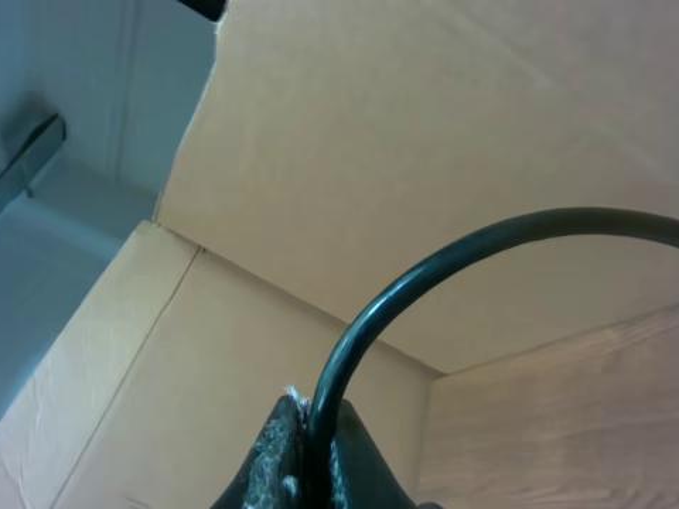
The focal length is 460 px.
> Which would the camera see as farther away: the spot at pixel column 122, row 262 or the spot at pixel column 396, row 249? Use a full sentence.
Between the spot at pixel column 122, row 262 and the spot at pixel column 396, row 249, the greater distance from the camera belongs to the spot at pixel column 122, row 262.
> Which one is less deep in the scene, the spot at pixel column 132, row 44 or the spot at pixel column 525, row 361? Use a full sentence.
Between the spot at pixel column 132, row 44 and the spot at pixel column 525, row 361, the lens is nearest to the spot at pixel column 525, row 361.
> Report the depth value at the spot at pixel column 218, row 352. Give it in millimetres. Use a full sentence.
The spot at pixel column 218, row 352 lies at roughly 1007 millimeters from the camera.
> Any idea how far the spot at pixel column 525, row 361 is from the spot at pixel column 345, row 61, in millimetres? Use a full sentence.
The direct distance between the spot at pixel column 525, row 361 and the spot at pixel column 345, row 61 works out to 687 millimeters.
